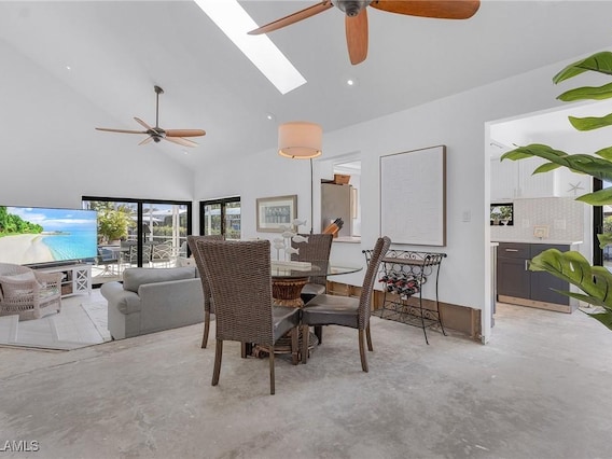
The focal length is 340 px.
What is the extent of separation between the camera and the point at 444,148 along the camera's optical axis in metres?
3.45

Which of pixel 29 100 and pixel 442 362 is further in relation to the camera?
pixel 29 100

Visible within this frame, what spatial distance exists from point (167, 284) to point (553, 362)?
11.8 ft

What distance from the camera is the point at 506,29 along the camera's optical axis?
2.63 m

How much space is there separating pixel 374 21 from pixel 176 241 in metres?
6.71

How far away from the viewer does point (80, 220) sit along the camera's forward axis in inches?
242

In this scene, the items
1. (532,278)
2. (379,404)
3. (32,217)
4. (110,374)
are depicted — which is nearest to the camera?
(379,404)

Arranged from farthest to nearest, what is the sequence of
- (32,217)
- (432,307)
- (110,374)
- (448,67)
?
1. (32,217)
2. (432,307)
3. (448,67)
4. (110,374)

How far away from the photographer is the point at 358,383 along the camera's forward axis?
7.80ft

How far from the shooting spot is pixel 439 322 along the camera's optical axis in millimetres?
3634

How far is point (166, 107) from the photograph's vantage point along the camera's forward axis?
5.57 meters

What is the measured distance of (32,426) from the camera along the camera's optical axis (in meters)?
1.85

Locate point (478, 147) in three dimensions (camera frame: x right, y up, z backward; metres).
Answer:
(1.68, 0.80, -3.24)

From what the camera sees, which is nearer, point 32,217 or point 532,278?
point 532,278

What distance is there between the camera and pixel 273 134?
5290mm

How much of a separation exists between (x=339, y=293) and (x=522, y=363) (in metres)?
2.41

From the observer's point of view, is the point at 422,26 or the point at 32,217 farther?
the point at 32,217

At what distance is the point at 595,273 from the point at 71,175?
764 cm

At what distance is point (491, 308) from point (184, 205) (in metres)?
6.92

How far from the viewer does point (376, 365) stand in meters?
2.66

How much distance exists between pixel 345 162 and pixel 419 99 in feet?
5.34

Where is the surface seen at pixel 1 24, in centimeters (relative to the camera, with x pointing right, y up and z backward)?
(-448, 302, -499)

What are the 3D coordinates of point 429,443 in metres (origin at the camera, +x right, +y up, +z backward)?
(0.64, -1.11, -1.74)
